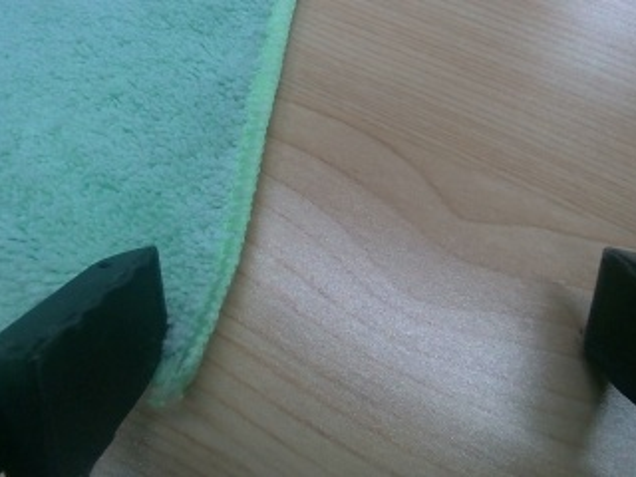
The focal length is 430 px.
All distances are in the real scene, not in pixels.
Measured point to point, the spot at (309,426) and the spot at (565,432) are 0.054 metres apart.
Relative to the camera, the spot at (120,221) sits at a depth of 0.097 metres.
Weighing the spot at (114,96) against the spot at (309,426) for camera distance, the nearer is the spot at (309,426).
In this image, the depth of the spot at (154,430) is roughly 0.091 metres.
